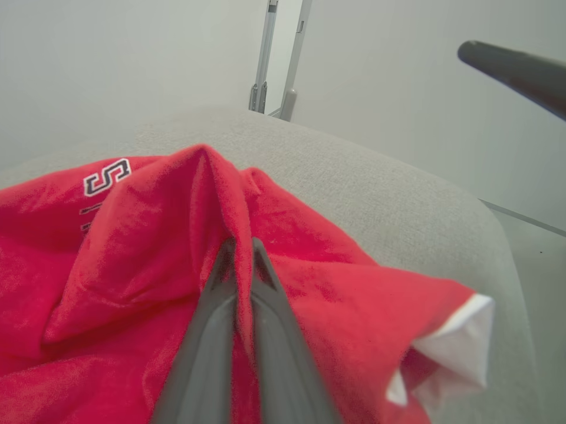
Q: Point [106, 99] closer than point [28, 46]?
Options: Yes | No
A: No
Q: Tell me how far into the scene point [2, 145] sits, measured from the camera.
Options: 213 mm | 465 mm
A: 465 mm
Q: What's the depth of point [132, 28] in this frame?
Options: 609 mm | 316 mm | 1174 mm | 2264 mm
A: 609 mm
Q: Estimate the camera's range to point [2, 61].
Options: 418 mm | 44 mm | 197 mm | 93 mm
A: 418 mm
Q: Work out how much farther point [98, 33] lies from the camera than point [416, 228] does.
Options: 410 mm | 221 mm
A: 221 mm
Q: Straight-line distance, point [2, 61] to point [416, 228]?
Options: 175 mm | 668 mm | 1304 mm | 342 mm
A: 668 mm
